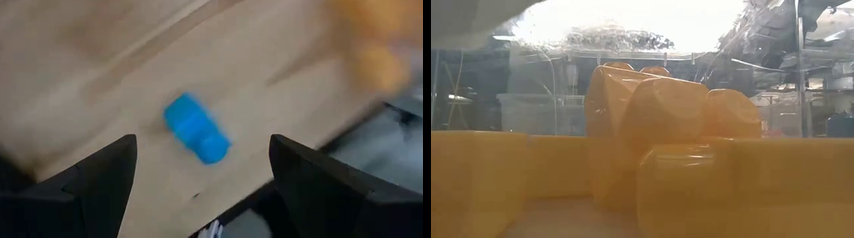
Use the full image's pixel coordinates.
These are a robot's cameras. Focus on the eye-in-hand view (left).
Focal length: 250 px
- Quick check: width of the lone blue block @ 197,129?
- 3.3 cm
